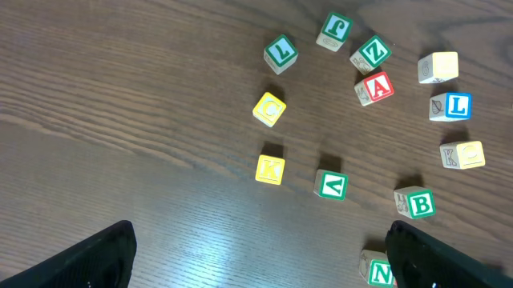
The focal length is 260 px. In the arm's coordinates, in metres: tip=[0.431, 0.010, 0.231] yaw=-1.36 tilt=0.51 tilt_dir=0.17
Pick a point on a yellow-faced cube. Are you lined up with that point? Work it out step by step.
Yellow-faced cube: at (269, 108)
Spot straight below the gripper: (253, 180)
Gap right in the image ≈ 0.018 m
Gap up in the image ≈ 0.086 m
Image right, in the arm's axes = (cos(yaw), sin(yaw)) = (cos(-1.36), sin(-1.36)) = (0.209, -0.978)
Image up, in the arm's axes = (-sin(yaw), cos(yaw)) = (0.978, 0.209)
Move = gap right × image right + gap up × image up = 0.018 × (0.209, -0.978) + 0.086 × (0.978, 0.209) = (0.088, 0.000) m
Target = tip + move = (0.431, 0.010) + (0.088, 0.000) = (0.519, 0.010) m
Distance to move = √(0.088² + 0.000²) = 0.088 m
Lined up (within 0.02 m)? 0.088 ≥ 0.02, so no
